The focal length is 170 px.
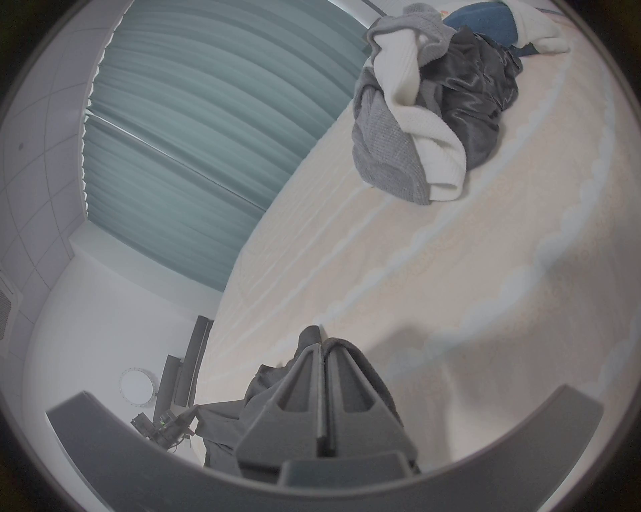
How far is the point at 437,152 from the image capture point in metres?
0.111

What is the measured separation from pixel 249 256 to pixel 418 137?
2.911 feet

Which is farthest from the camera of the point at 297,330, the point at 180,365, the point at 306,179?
the point at 180,365

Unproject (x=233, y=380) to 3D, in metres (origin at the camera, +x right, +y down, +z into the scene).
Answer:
(-0.209, 0.298, 0.334)

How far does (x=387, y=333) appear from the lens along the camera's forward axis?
0.123 meters

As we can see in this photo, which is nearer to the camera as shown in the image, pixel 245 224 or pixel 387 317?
pixel 387 317

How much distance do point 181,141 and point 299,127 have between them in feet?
3.320

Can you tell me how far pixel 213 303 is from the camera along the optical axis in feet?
7.319

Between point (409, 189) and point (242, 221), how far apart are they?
1743 mm

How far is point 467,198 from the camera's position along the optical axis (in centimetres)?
10.9

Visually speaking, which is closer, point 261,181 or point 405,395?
point 405,395

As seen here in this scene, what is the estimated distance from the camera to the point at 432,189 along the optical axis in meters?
0.131

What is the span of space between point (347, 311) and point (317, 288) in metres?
0.069

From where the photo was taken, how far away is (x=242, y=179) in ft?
4.411

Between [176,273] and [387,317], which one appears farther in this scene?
[176,273]

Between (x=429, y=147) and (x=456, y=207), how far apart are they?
0.180ft

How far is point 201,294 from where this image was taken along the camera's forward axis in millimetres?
2165

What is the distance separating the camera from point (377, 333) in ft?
0.425

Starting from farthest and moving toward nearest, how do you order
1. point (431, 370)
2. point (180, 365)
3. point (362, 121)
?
1. point (180, 365)
2. point (362, 121)
3. point (431, 370)

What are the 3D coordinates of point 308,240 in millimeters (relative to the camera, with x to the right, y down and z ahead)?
(-23, -31, 325)

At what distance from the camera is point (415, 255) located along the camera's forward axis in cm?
13.4

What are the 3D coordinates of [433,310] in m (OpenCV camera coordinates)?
(0.078, 0.037, 0.103)

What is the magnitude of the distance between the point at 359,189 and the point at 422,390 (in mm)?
257
